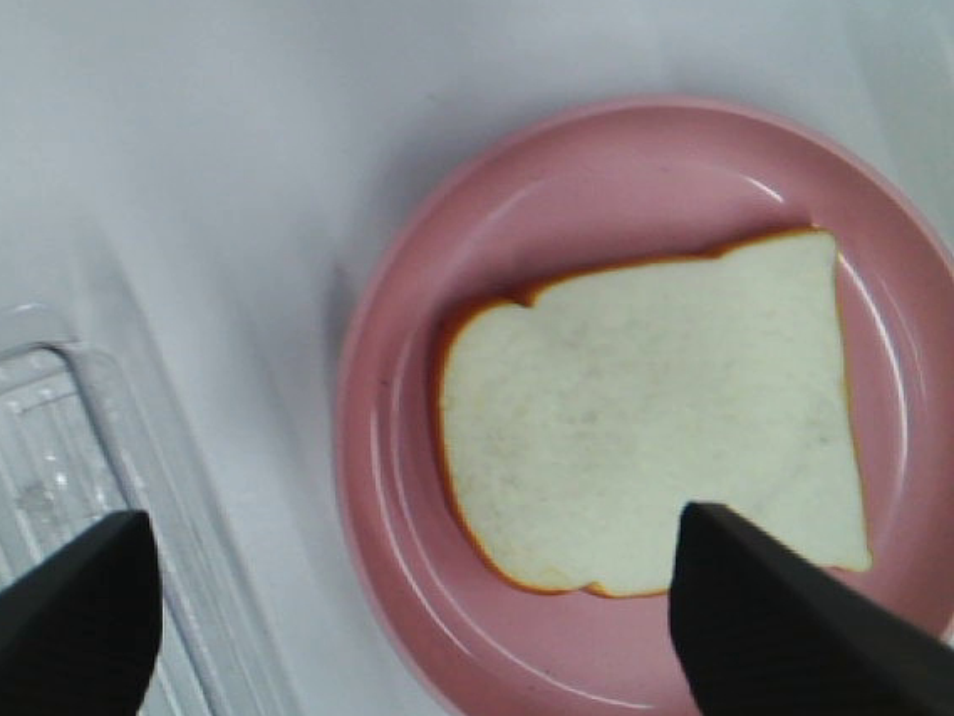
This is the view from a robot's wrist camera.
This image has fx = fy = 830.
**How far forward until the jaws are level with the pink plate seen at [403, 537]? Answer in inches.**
4.9 in.

